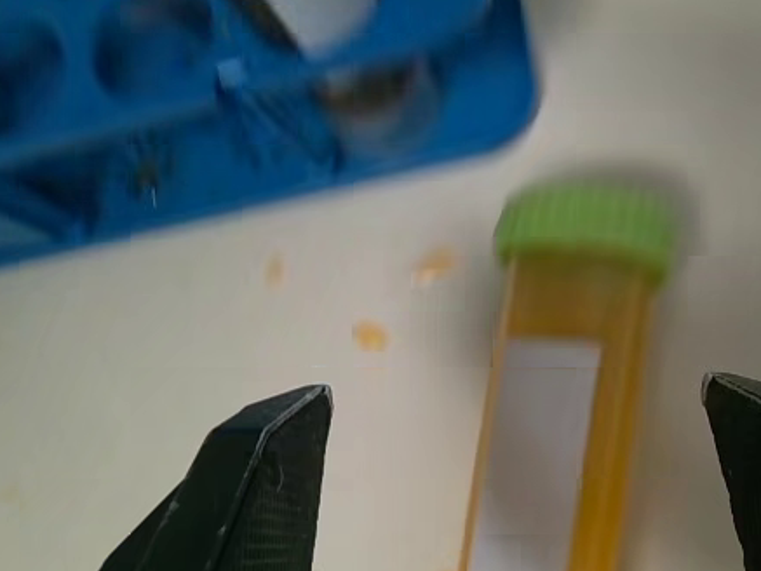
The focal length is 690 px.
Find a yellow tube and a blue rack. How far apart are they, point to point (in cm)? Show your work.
Yellow tube: pixel (587, 248), depth ≈ 12.4 cm
Blue rack: pixel (72, 120), depth ≈ 13.8 cm
Offset in the image plane ≈ 10.6 cm
Depth offset = 13.8 − 12.4 = 1.4 cm
Distance = √(offset in the image plane² + depth offset²) = √(10.6² + 1.4²) = 10.7 cm
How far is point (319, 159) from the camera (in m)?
0.163
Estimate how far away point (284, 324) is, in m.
0.166
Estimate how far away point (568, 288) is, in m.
0.126
